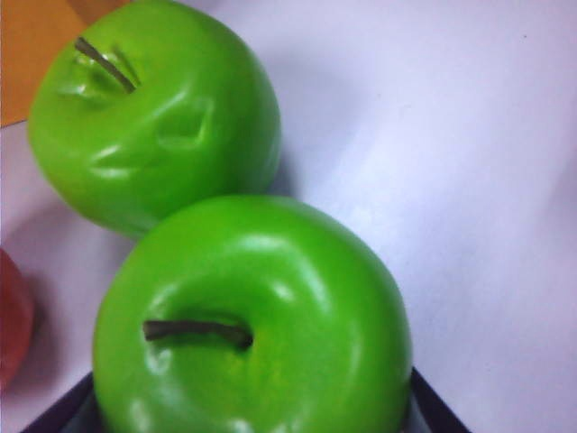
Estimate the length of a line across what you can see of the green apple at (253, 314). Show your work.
Real size ≈ 7.0 cm
Edges: (99, 314), (405, 314)
Size in the image = 405 - 99 = 306 px
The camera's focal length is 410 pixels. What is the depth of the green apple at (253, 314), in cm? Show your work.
Distance from the camera = focal length × real size / size in the image = 410 × 7.0 / 306 = 9.4 cm
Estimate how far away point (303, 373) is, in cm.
8.2
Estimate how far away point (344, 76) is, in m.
0.183
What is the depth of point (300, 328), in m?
0.085
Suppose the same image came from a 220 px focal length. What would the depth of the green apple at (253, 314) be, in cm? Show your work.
Distance from the camera = focal length × real size / size in the image = 220 × 7.0 / 306 = 5.0 cm
